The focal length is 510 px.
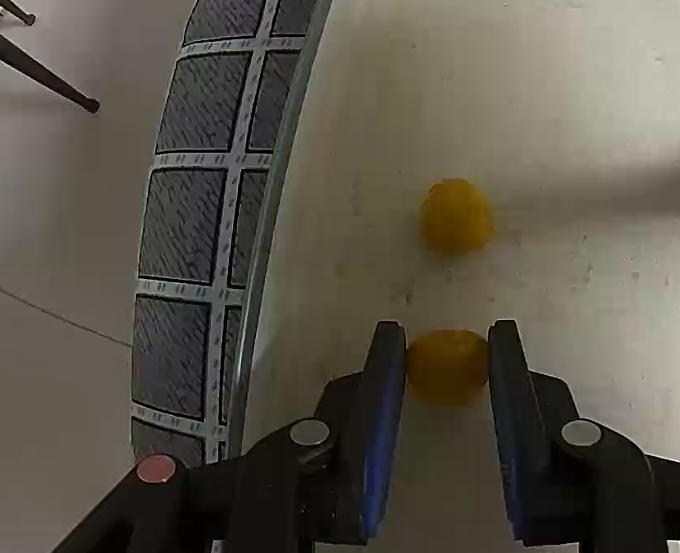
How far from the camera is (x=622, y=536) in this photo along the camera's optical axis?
5.5cm

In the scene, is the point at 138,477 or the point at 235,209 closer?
the point at 138,477

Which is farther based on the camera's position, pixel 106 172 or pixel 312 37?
pixel 106 172

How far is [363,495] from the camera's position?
7.6cm

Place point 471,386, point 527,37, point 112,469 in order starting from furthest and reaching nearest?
point 112,469, point 527,37, point 471,386

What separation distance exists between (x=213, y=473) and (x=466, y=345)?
6.8 centimetres

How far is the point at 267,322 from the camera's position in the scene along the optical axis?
13.1 cm

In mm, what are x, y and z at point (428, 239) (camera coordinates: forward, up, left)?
(132, 10, -23)

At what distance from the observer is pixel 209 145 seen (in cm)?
16.3

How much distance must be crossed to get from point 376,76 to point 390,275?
0.063m

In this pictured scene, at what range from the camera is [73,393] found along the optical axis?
81.7 cm

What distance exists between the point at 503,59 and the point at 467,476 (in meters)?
0.127

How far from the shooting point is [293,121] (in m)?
0.125

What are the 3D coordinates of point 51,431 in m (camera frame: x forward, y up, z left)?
(0.826, -0.306, 0.562)

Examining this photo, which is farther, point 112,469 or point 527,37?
point 112,469

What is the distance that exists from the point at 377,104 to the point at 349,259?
0.049 metres

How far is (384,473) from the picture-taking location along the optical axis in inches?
3.33

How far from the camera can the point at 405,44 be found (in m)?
0.150

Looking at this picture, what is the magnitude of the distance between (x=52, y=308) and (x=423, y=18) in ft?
2.974

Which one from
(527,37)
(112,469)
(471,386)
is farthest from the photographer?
(112,469)

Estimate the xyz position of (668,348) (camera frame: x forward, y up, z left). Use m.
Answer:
(0.122, -0.024, -0.092)

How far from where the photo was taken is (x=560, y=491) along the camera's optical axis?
7.1 centimetres

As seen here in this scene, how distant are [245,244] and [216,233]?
0.036ft
